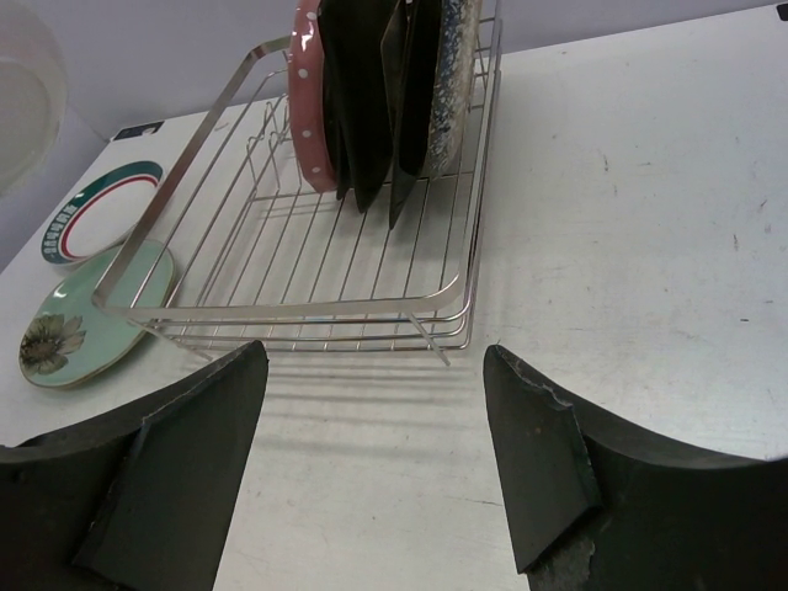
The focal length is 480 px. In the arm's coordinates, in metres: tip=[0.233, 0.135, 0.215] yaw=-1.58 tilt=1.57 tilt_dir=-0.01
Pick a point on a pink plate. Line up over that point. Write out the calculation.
Pink plate: at (304, 67)
Where the gripper would land: (494, 525)
Gap right in the picture ≈ -0.082 m
Gap up in the picture ≈ 0.309 m
Picture right, in the arm's axes = (cos(yaw), sin(yaw)) = (cos(-1.58), sin(-1.58)) = (-0.009, -1.000)
Picture up, in the arm's axes = (-sin(yaw), cos(yaw)) = (1.000, -0.009)
Move = gap right × picture right + gap up × picture up = -0.082 × (-0.009, -1.000) + 0.309 × (1.000, -0.009) = (0.310, 0.079) m
Goal = tip + move = (0.233, 0.135) + (0.310, 0.079) = (0.543, 0.214) m
Distance to move = √(0.310² + 0.079²) = 0.320 m
Lined up already (within 0.02 m)? 0.320 ≥ 0.02, so no
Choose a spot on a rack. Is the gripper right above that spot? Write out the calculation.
Rack: at (297, 271)
Where the gripper would land: (494, 525)
Gap right in the picture ≈ -0.168 m
Gap up in the picture ≈ 0.255 m
Picture right, in the arm's axes = (cos(yaw), sin(yaw)) = (cos(-1.58), sin(-1.58)) = (-0.009, -1.000)
Picture up, in the arm's axes = (-sin(yaw), cos(yaw)) = (1.000, -0.009)
Move = gap right × picture right + gap up × picture up = -0.168 × (-0.009, -1.000) + 0.255 × (1.000, -0.009) = (0.257, 0.166) m
Goal = tip + move = (0.233, 0.135) + (0.257, 0.166) = (0.490, 0.301) m
Distance to move = √(0.257² + 0.166²) = 0.306 m
Lined up (within 0.02 m)? 0.306 ≥ 0.02, so no
